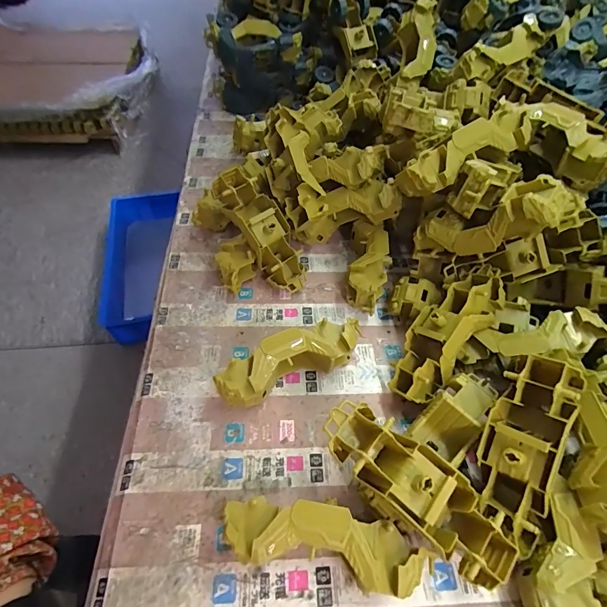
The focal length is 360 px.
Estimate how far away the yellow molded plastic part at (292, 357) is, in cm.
41.2
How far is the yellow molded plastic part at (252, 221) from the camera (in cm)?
49.6
